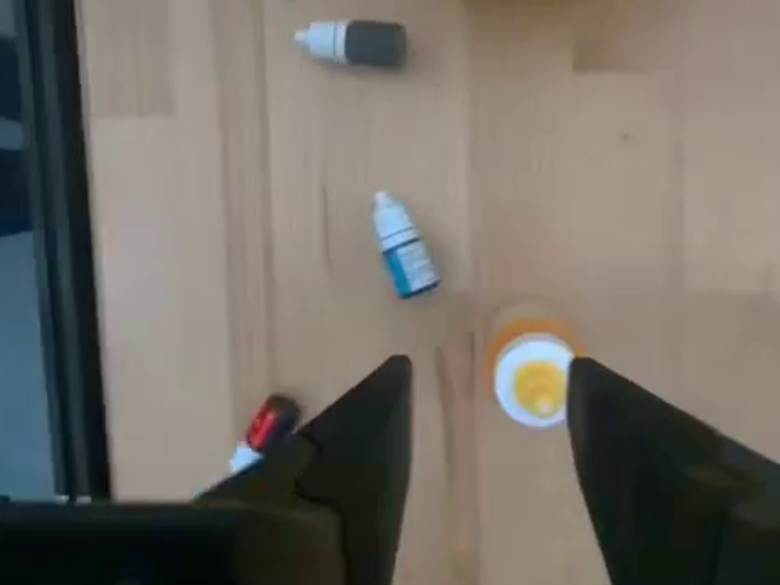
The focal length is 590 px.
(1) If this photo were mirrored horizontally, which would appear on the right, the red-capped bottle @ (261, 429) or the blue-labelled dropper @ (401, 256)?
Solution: the red-capped bottle
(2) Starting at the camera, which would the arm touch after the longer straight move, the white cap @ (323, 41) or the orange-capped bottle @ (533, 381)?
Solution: the white cap
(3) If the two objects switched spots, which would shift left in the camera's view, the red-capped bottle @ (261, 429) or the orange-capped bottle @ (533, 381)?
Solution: the orange-capped bottle
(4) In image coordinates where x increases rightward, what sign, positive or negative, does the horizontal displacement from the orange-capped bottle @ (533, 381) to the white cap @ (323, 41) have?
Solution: negative
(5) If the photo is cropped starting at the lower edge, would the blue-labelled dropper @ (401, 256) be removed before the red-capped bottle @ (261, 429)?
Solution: no
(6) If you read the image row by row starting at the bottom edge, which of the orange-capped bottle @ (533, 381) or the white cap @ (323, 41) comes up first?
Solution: the orange-capped bottle
